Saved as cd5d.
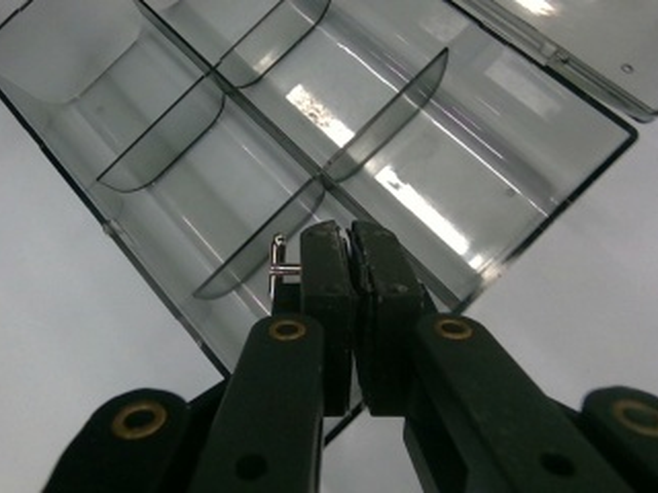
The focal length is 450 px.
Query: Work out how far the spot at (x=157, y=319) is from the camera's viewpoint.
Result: It's roughly 6.9 in from the lens.
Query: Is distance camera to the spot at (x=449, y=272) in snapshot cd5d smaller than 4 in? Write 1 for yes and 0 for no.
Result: 0
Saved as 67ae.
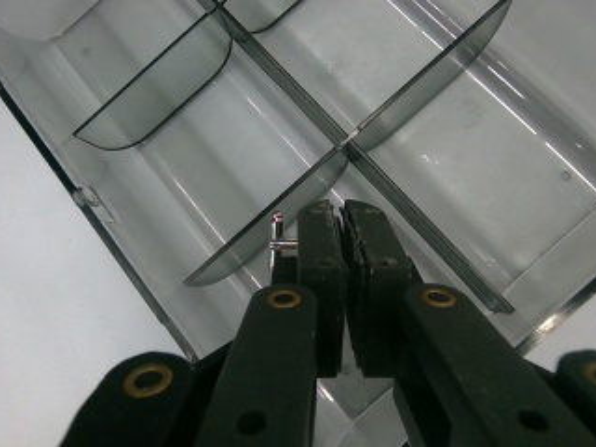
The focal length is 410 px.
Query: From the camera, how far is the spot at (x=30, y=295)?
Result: Roughly 6.0 in from the viewpoint.
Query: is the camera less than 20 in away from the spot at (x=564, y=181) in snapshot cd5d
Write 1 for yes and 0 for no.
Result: 1
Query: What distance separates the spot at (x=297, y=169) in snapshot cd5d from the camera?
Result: Maybe 6.9 in.
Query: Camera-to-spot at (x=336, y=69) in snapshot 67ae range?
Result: Roughly 5.4 in.
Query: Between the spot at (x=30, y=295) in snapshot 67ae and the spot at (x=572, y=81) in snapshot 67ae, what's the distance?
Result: ~7.8 in
